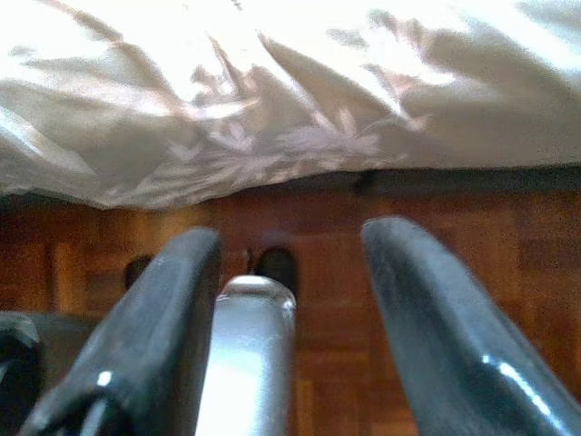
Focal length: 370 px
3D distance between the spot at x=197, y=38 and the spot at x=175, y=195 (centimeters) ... 17
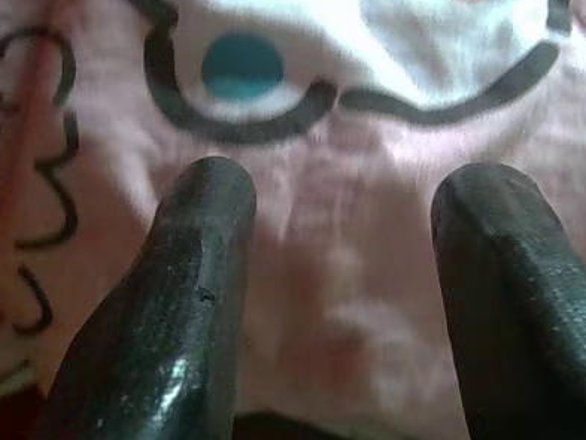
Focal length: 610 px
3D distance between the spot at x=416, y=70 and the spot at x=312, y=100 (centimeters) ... 4
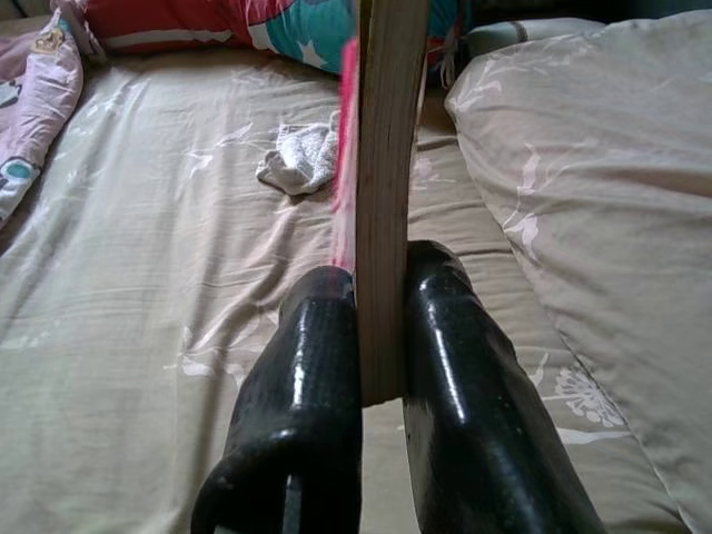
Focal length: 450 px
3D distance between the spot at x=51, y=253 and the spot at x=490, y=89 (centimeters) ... 60
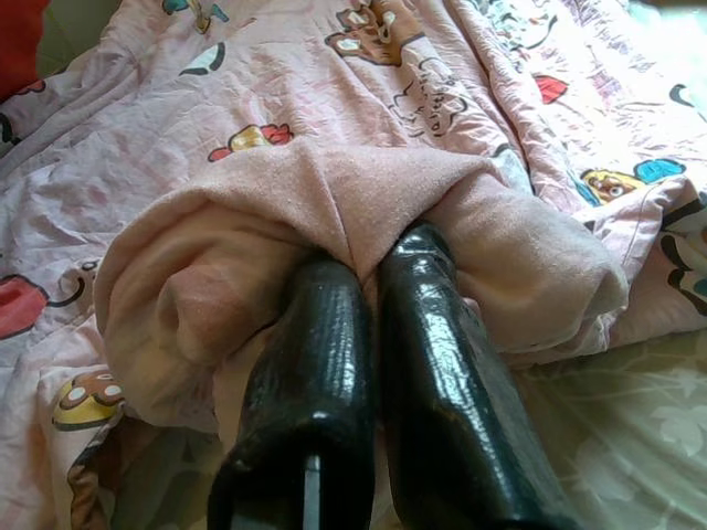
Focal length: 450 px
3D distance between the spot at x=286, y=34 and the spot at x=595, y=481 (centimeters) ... 69
